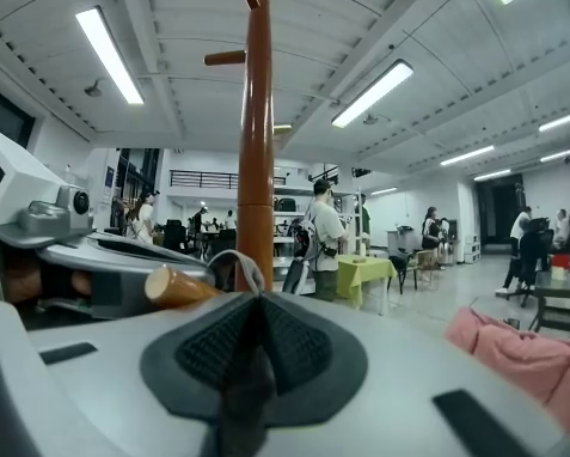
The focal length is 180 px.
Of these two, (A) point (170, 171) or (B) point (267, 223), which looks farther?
(A) point (170, 171)

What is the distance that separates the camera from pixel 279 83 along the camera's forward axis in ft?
5.44

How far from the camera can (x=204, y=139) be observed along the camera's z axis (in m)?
2.70

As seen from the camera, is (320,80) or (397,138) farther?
(397,138)

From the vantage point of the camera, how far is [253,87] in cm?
13.9

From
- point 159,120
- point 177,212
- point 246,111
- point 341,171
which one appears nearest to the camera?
point 246,111

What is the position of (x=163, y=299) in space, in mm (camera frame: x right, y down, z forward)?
(-45, 29, 59)

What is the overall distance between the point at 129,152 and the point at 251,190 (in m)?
6.03

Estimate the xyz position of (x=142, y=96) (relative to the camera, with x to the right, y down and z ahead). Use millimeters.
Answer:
(-1420, -1320, 1187)

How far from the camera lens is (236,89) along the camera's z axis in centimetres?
170.8

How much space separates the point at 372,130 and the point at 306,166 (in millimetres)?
2126

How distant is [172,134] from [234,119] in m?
1.22

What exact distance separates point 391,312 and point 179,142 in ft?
13.77

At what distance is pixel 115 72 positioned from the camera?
0.76 metres

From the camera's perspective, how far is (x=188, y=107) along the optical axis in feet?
6.23

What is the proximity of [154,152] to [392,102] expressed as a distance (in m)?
5.69

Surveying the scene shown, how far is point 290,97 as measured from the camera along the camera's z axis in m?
1.95

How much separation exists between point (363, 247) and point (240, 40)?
2.78 meters

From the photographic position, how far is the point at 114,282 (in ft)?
0.21

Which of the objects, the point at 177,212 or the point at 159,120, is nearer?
the point at 159,120

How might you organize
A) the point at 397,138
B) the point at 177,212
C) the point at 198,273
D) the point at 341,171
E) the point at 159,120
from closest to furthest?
the point at 198,273
the point at 159,120
the point at 397,138
the point at 341,171
the point at 177,212

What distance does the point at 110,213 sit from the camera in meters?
2.94

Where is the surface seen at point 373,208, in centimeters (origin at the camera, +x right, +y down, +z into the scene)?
(253.1, -51.4, 497.3)
